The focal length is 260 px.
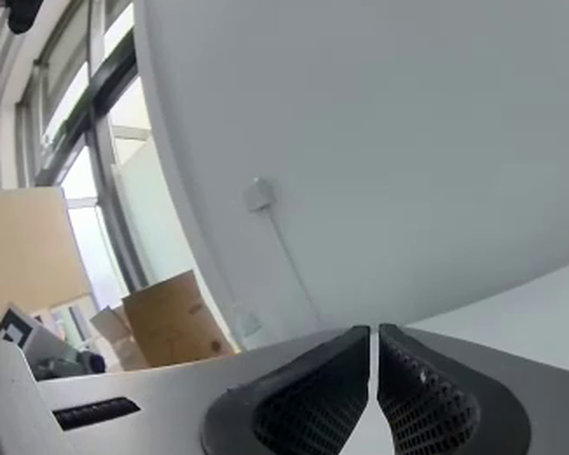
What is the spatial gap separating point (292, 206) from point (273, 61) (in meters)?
0.470

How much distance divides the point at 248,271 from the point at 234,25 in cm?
87.1

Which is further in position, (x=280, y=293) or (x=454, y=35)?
(x=280, y=293)

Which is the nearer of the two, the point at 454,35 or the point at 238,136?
the point at 454,35

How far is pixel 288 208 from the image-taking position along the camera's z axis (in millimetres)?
829

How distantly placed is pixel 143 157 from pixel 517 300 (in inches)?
72.78

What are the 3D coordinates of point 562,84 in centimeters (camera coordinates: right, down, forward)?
(70.5, -37.9, 37.6)

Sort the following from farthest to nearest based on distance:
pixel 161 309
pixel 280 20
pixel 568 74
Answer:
pixel 161 309 → pixel 280 20 → pixel 568 74

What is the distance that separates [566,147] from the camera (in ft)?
1.335

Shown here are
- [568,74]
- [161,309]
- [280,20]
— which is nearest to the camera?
[568,74]

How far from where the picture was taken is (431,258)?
25.05 inches

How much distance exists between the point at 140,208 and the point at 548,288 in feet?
6.385

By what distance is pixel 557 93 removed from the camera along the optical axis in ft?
1.278

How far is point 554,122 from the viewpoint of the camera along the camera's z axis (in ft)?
1.354

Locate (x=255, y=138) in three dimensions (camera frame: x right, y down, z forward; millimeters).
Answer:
(-101, -282, 845)

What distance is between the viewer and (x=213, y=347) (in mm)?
1065

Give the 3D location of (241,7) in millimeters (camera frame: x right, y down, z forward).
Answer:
(-207, -771, 800)

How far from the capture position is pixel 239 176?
899 millimetres

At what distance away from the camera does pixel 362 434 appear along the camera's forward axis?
354 mm

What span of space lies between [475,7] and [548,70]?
0.278m

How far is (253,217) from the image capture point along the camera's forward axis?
2.948 ft

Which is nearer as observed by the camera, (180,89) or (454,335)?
(454,335)

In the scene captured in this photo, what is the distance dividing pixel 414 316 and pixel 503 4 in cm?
96.0
